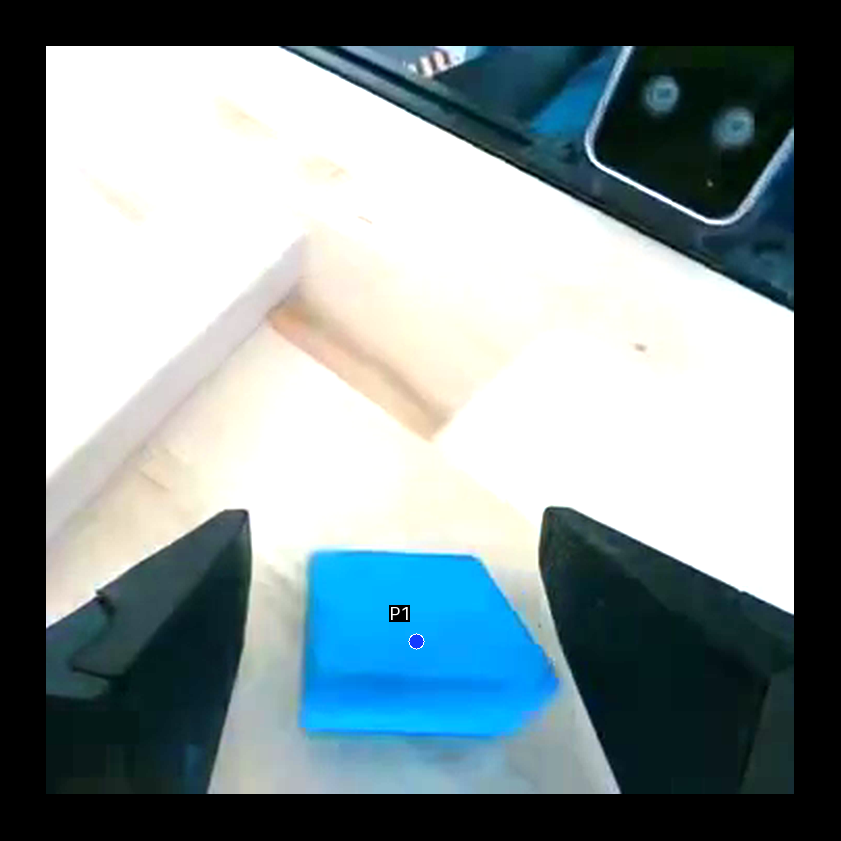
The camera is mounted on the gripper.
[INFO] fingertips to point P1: 2 centimeters
